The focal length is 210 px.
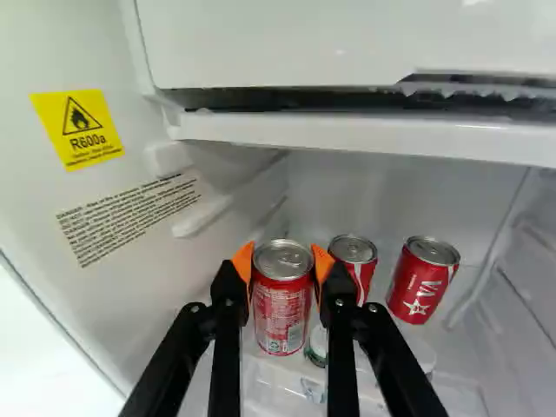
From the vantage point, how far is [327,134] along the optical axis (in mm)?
110

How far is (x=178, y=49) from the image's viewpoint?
0.100 m

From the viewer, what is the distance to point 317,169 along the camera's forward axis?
0.392 meters

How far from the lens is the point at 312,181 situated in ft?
1.325

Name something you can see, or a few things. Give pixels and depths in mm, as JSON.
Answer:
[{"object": "red can", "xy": [282, 304], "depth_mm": 169}]

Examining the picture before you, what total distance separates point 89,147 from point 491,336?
0.550 m

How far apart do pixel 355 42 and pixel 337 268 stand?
0.420 ft

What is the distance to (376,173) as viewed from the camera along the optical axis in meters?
0.365

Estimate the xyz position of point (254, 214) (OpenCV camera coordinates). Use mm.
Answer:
(-44, -5, 286)

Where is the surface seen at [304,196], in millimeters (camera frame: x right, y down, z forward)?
(35, -43, 423)

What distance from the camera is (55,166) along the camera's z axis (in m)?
0.088

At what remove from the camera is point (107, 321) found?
12.0 centimetres

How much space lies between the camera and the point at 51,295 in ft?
0.317

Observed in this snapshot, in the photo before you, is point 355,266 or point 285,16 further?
point 355,266

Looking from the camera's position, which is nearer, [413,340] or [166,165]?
[166,165]

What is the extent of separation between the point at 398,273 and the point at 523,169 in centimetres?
25.0

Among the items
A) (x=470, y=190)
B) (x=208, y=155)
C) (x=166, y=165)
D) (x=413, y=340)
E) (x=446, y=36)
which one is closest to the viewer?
(x=446, y=36)

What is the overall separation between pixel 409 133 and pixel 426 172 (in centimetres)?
29.8
